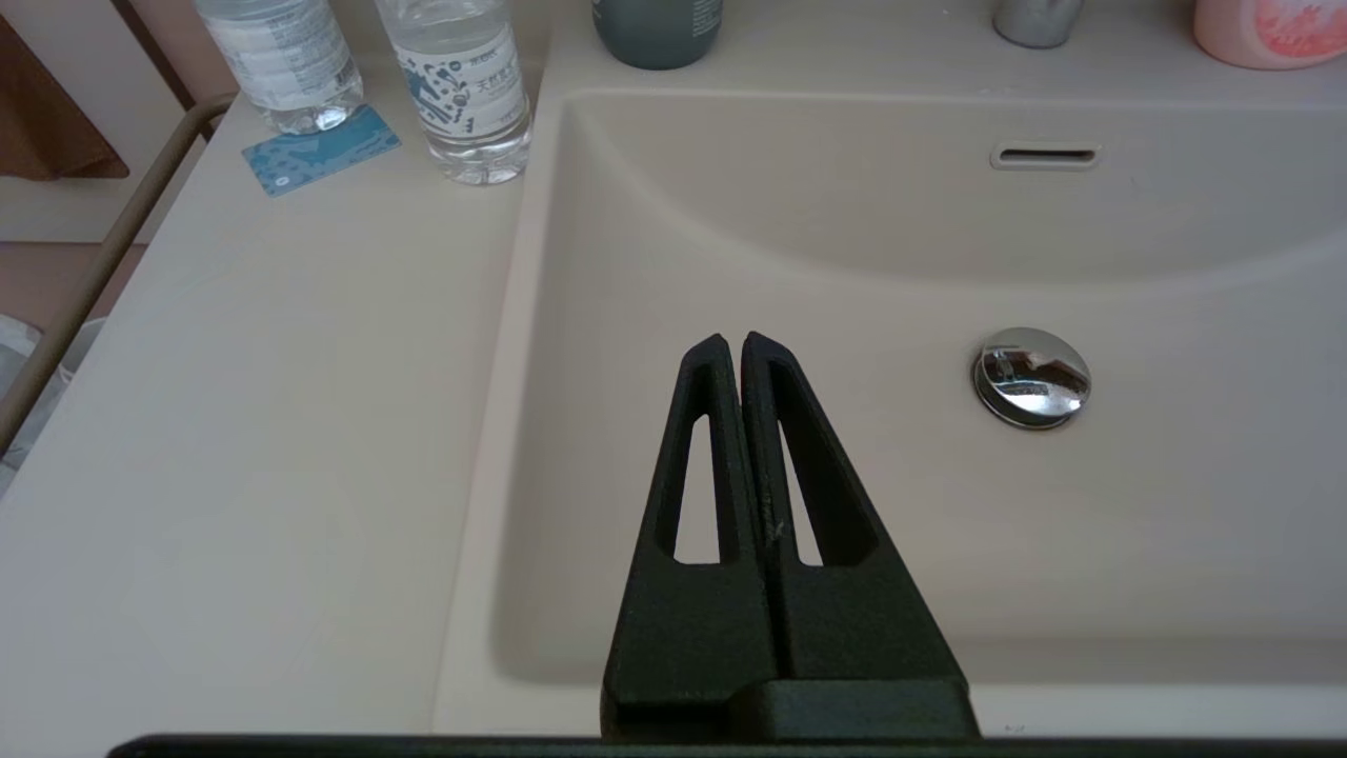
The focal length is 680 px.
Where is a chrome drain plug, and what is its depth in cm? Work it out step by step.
Location: (1030, 378)
Endpoints: (982, 343), (1077, 414)
Apparent size = √((1077 − 982)² + (414 − 343)²) = 119 px
Actual size ≈ 7.0 cm
Depth = focal length × actual size ÷ apparent size = 680 × 7.0 ÷ 119 = 40.0 cm
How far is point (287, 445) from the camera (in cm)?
34.5
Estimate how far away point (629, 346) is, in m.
0.398
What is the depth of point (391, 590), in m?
0.307
